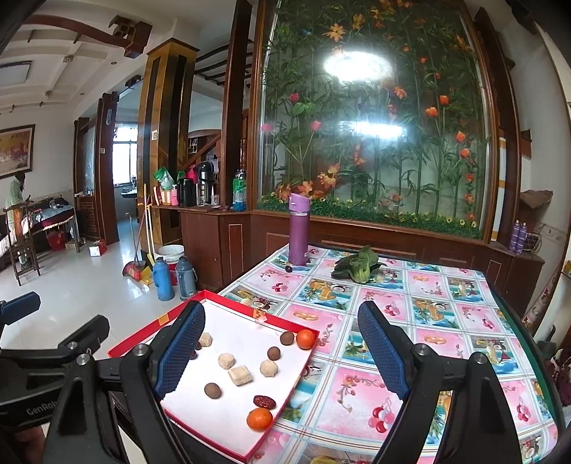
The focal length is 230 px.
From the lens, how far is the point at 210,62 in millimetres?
2752

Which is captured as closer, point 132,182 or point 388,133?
point 388,133

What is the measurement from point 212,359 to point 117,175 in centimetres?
555.9

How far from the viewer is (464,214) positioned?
4.030 feet

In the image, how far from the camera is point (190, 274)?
1.68 m

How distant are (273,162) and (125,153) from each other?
4.81 metres

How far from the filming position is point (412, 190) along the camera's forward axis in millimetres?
1354

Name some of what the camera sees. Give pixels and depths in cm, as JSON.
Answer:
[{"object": "orange", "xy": [258, 418], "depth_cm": 19.5}]

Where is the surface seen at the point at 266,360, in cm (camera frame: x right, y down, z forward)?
(-2.8, 19.3, 30.0)

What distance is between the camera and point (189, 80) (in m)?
1.90

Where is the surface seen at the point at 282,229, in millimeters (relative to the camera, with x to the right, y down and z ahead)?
(-18, -21, 1620)

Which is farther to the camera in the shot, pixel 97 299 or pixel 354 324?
pixel 97 299

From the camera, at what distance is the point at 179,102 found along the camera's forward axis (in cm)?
189.3

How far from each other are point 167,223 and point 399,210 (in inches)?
81.75

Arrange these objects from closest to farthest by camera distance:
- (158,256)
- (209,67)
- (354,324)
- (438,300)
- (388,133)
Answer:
(354,324) → (438,300) → (388,133) → (158,256) → (209,67)

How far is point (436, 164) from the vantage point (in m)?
1.25

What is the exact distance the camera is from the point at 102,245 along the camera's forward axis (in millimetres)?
2508

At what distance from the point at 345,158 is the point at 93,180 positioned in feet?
12.49
